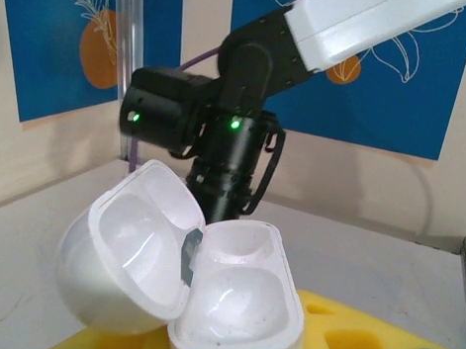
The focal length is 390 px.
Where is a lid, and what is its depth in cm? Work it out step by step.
Location: (137, 246)
Opposite edges: (94, 202), (178, 315)
Span in the image = √((178 − 94)² + (315 − 202)²) = 141 px
Physical span ≈ 2.1 cm
Distance from the camera = focal length × physical span ÷ span in the image = 390 × 2.1 ÷ 141 = 5.8 cm
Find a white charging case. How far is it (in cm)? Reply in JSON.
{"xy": [142, 266], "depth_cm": 6.0}
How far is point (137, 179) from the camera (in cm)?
7.8
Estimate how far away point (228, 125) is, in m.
0.326
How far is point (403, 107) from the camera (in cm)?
66.9
